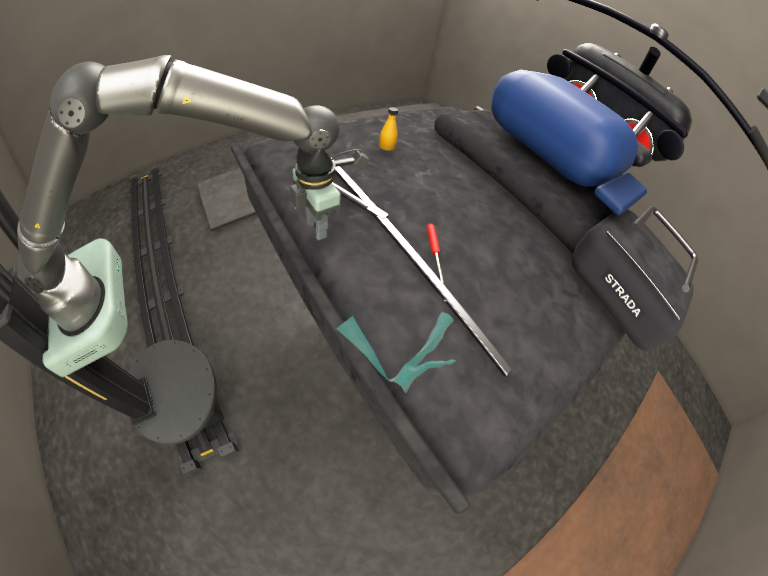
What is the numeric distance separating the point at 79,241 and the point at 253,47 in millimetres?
1929

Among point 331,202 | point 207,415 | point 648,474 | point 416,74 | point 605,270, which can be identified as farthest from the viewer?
point 416,74

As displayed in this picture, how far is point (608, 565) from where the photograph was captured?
875 mm

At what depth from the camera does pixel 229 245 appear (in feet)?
5.477

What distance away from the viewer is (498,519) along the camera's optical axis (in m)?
1.055

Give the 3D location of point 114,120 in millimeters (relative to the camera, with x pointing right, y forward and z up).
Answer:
(-2002, 1534, 1244)

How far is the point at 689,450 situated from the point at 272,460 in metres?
2.541

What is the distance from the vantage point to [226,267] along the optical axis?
62.37 inches

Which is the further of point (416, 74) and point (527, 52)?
point (416, 74)

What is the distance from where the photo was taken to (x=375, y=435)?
1.227 meters

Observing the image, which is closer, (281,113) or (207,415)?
(281,113)

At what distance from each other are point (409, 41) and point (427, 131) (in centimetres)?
237.2

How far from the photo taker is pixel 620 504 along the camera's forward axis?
3.513ft

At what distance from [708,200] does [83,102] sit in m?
2.741

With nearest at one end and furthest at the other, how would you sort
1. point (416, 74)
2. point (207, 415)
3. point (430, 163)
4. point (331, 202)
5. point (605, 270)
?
point (331, 202) → point (605, 270) → point (430, 163) → point (207, 415) → point (416, 74)

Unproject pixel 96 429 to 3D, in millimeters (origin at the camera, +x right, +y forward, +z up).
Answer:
(-1362, 967, -670)

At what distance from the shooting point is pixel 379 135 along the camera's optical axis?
37.05 inches

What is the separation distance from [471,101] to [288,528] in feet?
11.432

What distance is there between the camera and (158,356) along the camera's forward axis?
3.361 feet

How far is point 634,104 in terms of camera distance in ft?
2.576

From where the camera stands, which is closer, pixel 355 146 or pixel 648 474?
pixel 355 146

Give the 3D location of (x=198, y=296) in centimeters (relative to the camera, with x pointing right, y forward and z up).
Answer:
(-95.9, 146.1, -4.4)

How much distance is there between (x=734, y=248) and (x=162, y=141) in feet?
14.063
